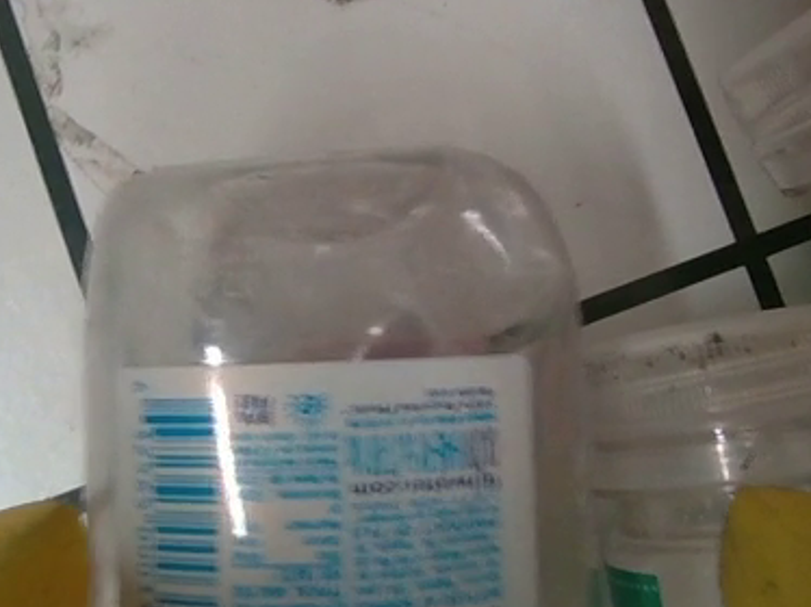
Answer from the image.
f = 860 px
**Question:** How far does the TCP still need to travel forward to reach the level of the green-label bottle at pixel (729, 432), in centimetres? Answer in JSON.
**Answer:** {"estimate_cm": 1.3}

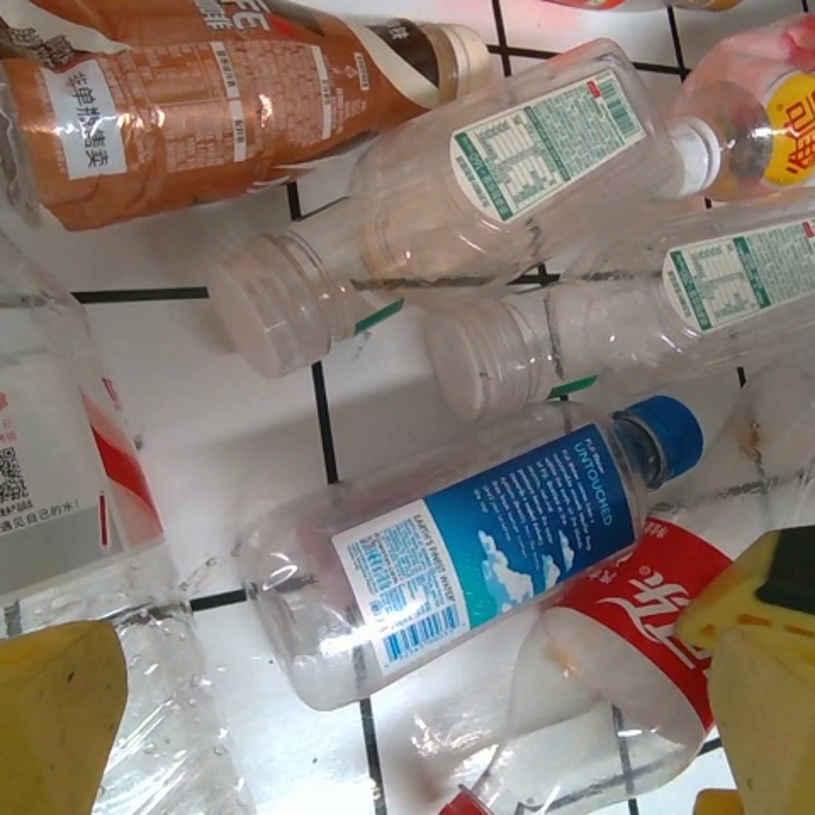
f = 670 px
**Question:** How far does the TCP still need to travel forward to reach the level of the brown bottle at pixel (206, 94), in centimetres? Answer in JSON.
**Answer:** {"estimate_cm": 12.3}

